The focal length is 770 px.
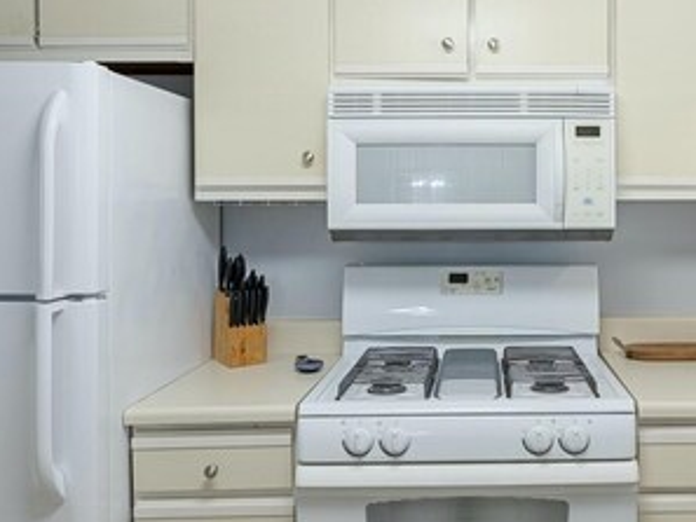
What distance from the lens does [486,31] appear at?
6.96 ft

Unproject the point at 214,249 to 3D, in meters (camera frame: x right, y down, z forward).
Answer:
(-0.41, -0.05, 2.57)

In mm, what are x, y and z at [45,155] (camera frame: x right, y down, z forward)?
(-624, -230, 1725)

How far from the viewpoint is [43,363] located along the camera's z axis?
177 cm

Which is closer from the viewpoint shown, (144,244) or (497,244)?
(144,244)

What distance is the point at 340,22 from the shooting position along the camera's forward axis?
2.18 metres

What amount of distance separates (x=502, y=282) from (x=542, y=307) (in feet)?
0.49

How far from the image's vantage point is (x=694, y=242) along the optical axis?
7.84 feet

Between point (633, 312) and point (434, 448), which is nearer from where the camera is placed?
point (434, 448)

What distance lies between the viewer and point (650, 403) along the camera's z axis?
182cm

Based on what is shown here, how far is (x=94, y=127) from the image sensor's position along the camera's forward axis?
181 centimetres

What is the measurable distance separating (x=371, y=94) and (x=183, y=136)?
561 millimetres

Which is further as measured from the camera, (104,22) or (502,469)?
(104,22)

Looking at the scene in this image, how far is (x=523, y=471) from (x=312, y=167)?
40.0 inches

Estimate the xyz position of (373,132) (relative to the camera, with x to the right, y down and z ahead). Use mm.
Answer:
(75, -362, 2130)

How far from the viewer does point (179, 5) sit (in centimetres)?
226

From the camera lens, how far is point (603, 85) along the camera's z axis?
2061 millimetres

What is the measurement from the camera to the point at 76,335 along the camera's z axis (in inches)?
71.8

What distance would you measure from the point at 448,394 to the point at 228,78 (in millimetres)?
1092

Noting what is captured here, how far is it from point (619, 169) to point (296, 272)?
1.10m

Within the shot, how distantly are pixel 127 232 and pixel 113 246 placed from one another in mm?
82
